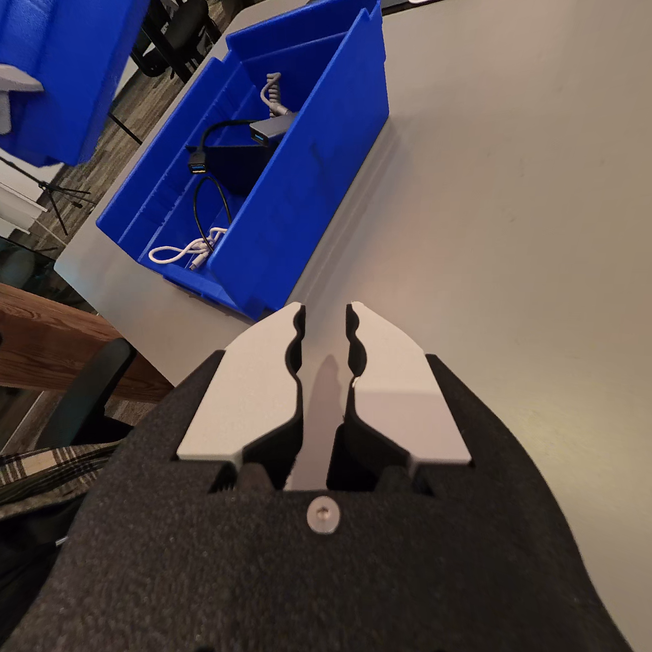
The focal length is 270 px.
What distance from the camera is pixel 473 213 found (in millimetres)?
228

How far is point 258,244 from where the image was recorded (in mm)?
214

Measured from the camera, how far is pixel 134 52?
1.854 m

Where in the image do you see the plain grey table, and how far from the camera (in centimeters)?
(512,212), 21.5 centimeters

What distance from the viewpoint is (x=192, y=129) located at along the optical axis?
1.091 feet

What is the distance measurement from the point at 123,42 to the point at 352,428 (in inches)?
19.07

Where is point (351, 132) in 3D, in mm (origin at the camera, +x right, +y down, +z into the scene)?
(25, -187, 264)

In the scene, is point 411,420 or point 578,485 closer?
point 411,420

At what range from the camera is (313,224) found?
0.879 ft

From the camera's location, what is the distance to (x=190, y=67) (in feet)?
7.266

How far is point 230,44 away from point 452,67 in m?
0.263

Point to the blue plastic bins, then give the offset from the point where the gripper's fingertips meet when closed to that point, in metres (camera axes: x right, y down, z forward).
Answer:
(303, 198), offset (-0.020, -0.102, 0.096)

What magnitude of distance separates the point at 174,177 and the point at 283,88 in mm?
180

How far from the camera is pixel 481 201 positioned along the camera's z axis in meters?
0.229

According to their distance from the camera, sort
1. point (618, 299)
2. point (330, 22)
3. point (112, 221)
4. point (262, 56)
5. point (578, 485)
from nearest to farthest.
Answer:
point (578, 485) → point (618, 299) → point (330, 22) → point (112, 221) → point (262, 56)

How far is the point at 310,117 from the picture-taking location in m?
0.210

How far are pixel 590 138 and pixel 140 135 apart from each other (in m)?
4.099

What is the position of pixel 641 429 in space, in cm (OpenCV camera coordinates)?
(16.6, 5.5, 14.4)

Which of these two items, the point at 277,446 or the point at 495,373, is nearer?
the point at 277,446
